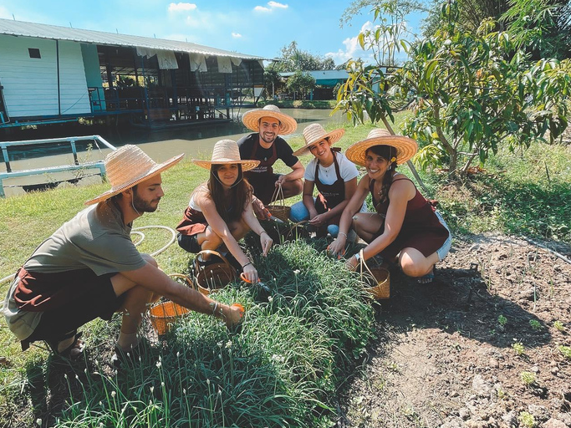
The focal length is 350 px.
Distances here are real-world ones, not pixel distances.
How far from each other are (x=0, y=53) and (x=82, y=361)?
49.7 ft

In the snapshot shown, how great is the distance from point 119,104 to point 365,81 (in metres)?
15.3

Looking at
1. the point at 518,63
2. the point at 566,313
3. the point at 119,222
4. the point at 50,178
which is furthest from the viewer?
the point at 50,178

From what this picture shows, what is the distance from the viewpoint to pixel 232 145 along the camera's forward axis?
106 inches

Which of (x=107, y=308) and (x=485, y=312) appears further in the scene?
(x=485, y=312)

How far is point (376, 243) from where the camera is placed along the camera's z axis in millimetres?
2489

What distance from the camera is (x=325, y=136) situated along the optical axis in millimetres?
3159

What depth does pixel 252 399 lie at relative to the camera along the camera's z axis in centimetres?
153

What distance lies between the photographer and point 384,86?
3.98 meters

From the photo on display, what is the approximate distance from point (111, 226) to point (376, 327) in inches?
68.0

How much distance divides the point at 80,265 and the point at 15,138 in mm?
15639

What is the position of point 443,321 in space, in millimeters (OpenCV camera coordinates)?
(1052, 716, 2348)

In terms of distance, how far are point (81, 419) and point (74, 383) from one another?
333 mm

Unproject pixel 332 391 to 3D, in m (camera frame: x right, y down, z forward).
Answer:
(0.24, 0.92, 1.81)

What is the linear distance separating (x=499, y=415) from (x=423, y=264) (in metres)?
1.02

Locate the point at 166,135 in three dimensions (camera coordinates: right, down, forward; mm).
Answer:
(-5264, -3500, 15366)

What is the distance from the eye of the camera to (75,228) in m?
1.63

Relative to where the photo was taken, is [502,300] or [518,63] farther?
[518,63]

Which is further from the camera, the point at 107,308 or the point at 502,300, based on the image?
the point at 502,300

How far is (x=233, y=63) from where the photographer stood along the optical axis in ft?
62.8

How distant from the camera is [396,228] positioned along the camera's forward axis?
2490mm

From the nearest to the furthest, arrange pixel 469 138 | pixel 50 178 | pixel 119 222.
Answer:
pixel 119 222 < pixel 469 138 < pixel 50 178

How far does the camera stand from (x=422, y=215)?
264 centimetres
